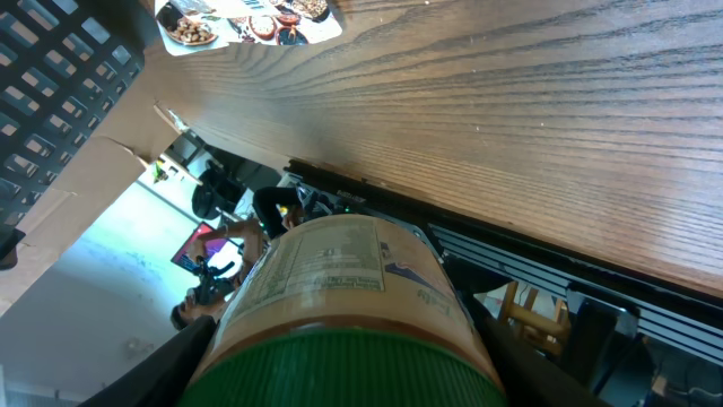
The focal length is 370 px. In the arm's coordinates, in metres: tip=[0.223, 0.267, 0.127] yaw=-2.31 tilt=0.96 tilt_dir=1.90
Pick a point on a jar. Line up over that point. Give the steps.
Jar: pixel (338, 282)
Going straight down, the gripper lands at: (569, 7)
Offset right in the picture ~ -0.010 m
Offset up in the picture ~ 0.024 m, ignoring height (the point only appears below the landing spot because of the viewpoint)
Picture right, in the arm's axes = (cos(yaw), sin(yaw)) = (cos(-2.31), sin(-2.31)) = (-0.674, -0.739)
Picture up, in the arm's axes = (-sin(yaw), cos(yaw)) = (0.739, -0.674)
Move = offset right * picture right + offset up * picture up = -0.010 * (-0.674, -0.739) + 0.024 * (0.739, -0.674) = (0.024, -0.009) m
New position = tip + move = (0.223, 0.267) + (0.024, -0.009) = (0.247, 0.258) m
Distance to move = sqrt(0.024**2 + (-0.009)**2) = 0.026 m
Lined up before the move (within 0.02 m)? 0.026 >= 0.02, so no
